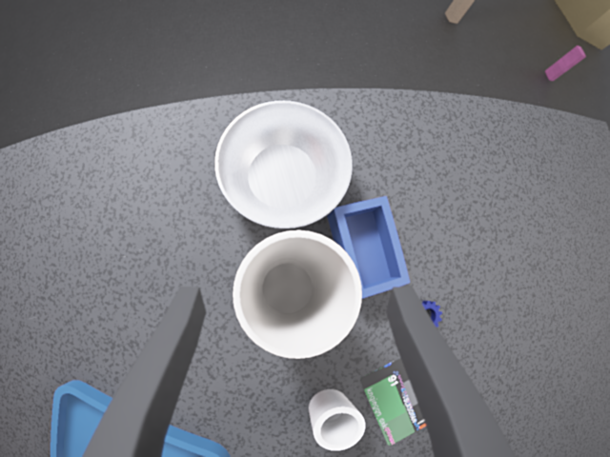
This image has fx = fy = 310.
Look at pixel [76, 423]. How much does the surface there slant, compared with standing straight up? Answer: approximately 90°
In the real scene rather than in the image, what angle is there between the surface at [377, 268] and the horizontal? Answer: approximately 0°
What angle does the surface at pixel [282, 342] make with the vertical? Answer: approximately 6°
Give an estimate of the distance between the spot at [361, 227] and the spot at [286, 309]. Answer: approximately 4in
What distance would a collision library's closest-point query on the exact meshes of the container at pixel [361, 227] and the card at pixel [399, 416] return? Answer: approximately 3in
